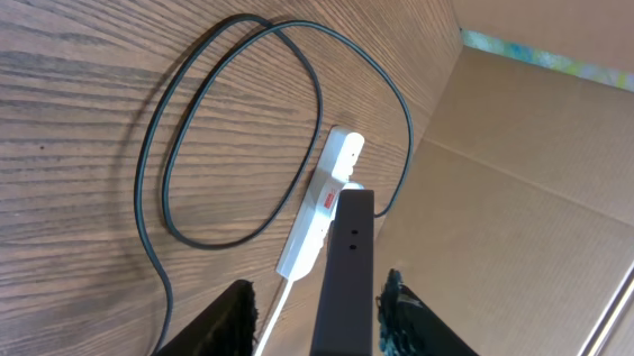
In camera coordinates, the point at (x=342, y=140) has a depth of 43 cm.
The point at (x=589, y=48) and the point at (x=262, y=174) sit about 54 cm from each other.
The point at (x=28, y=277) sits 22 cm from the camera.
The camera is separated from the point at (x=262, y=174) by 37 cm.
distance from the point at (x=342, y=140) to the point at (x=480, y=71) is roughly 46 cm
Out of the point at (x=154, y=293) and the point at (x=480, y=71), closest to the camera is the point at (x=154, y=293).
